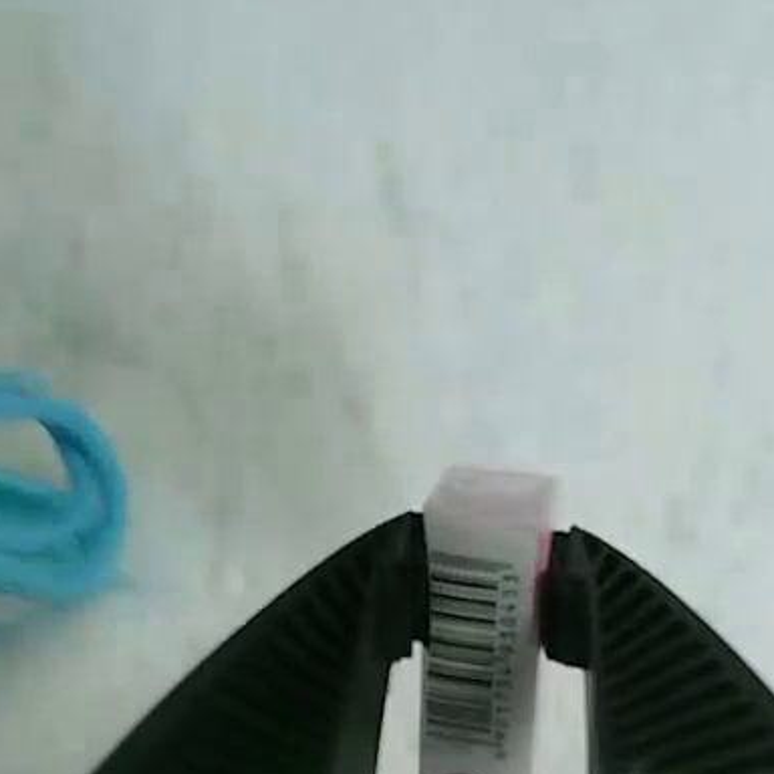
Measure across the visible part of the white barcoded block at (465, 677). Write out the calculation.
Real span ≈ 1.7 cm
Endpoints: (423, 674), (537, 684)
Span in pixels = √((537 − 423)² + (684 − 674)²) = 114 px
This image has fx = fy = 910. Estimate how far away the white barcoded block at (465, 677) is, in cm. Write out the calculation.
Distance = focal length × real span ÷ span in pixels = 910 × 1.7 ÷ 114 = 13.6 cm
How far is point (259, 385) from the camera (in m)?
0.22
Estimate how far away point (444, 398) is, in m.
0.22
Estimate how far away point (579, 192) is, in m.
0.22
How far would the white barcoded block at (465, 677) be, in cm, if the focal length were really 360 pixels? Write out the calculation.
Distance = focal length × real span ÷ span in pixels = 360 × 1.7 ÷ 114 = 5.4 cm
